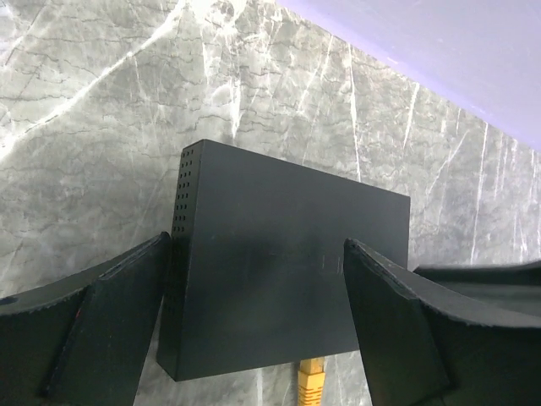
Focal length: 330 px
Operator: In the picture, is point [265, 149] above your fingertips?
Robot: yes
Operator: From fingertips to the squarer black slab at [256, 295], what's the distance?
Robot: 2.4 cm
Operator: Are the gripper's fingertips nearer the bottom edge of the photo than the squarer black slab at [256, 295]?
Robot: no
